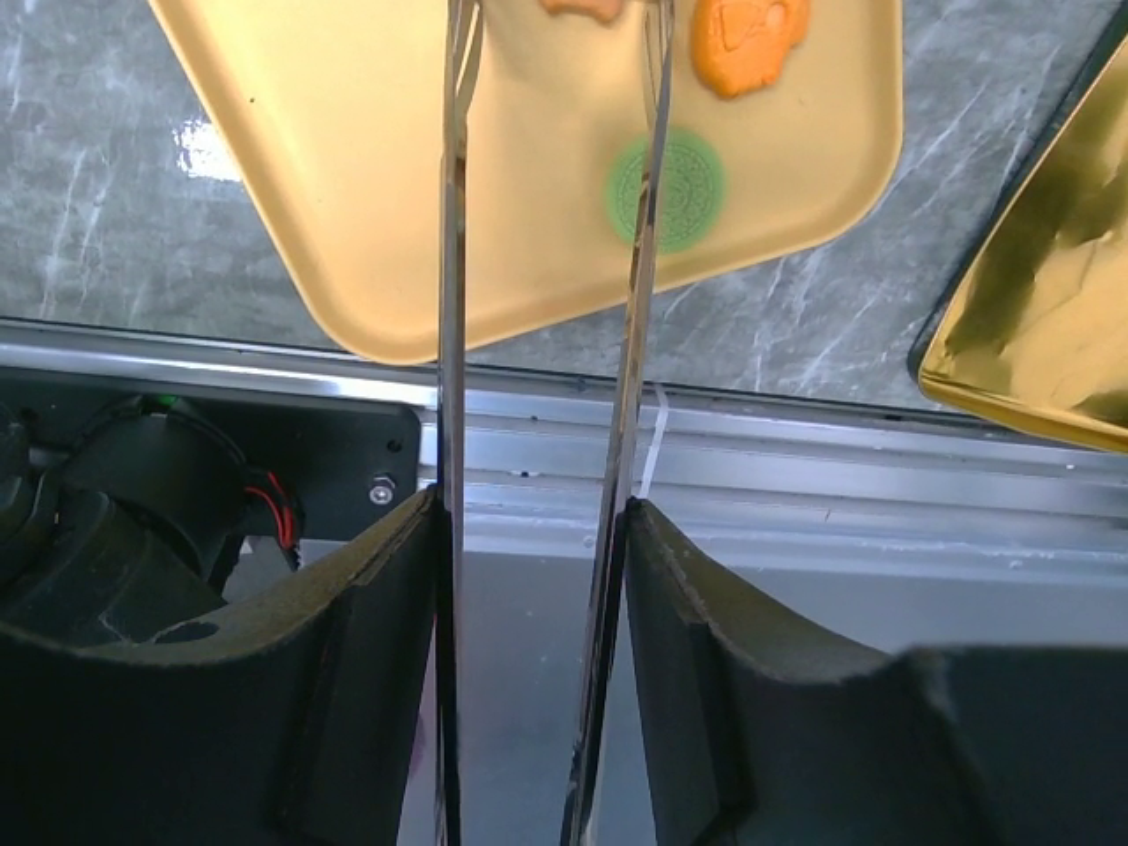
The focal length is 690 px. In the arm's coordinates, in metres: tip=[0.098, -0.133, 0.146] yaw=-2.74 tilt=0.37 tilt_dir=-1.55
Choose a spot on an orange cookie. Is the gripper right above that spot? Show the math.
Orange cookie: at (742, 39)
Spot straight below the gripper: (499, 292)
Gap right in the picture ≈ 0.078 m
Gap up in the picture ≈ 0.087 m
Picture right, in the arm's axes = (cos(yaw), sin(yaw)) = (cos(-2.74), sin(-2.74)) = (-0.920, -0.391)
Picture up, in the arm's axes = (-sin(yaw), cos(yaw)) = (0.391, -0.920)
Move = gap right · picture right + gap up · picture up = 0.078 · (-0.920, -0.391) + 0.087 · (0.391, -0.920) = (-0.038, -0.111) m
New position = tip + move = (0.098, -0.133) + (-0.038, -0.111) = (0.060, -0.244) m
Distance to move = √((-0.038)² + (-0.111)²) = 0.117 m
Lined up (within 0.02 m)? 0.117 ≥ 0.02, so no
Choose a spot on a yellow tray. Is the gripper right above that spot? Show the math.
Yellow tray: at (323, 92)
Spot straight below the gripper: (499, 292)
Gap right in the picture ≈ -0.056 m
Gap up in the picture ≈ 0.071 m
Picture right, in the arm's axes = (cos(yaw), sin(yaw)) = (cos(-2.74), sin(-2.74)) = (-0.920, -0.391)
Picture up, in the arm's axes = (-sin(yaw), cos(yaw)) = (0.391, -0.920)
Move = gap right · picture right + gap up · picture up = -0.056 · (-0.920, -0.391) + 0.071 · (0.391, -0.920) = (0.079, -0.043) m
New position = tip + move = (0.098, -0.133) + (0.079, -0.043) = (0.177, -0.176) m
Distance to move = √(0.079² + (-0.043)²) = 0.090 m
Lined up (within 0.02 m)? 0.090 ≥ 0.02, so no
